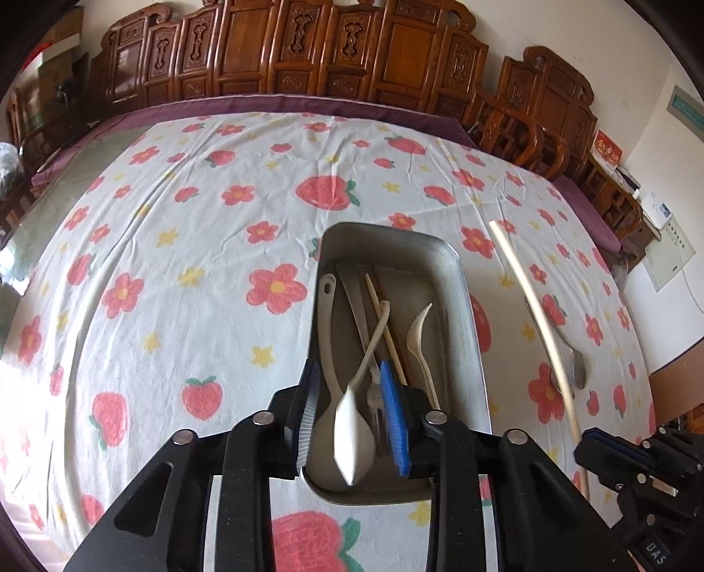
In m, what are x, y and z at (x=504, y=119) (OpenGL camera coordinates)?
(0.536, 0.633, -0.685)

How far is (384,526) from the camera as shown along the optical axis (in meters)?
0.147

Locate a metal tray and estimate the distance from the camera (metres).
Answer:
(457, 281), 0.222 metres

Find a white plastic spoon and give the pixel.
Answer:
(352, 422)

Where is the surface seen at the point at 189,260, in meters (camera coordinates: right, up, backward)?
(-0.166, 0.040, -0.241)

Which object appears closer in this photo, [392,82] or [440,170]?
[440,170]

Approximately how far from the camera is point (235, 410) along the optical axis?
178mm

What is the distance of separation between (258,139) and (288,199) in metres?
0.198

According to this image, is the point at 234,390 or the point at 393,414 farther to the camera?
the point at 234,390

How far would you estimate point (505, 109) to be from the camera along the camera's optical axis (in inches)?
25.96

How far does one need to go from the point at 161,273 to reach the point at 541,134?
0.929m

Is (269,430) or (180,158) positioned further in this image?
(180,158)

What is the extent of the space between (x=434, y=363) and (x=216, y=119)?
621mm

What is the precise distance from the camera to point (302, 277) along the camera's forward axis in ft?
0.830

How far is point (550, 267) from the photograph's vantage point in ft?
1.125

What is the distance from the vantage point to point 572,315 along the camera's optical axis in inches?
11.68

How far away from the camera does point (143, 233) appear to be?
250 mm

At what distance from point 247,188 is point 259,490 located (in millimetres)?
342

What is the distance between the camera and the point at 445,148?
496 mm
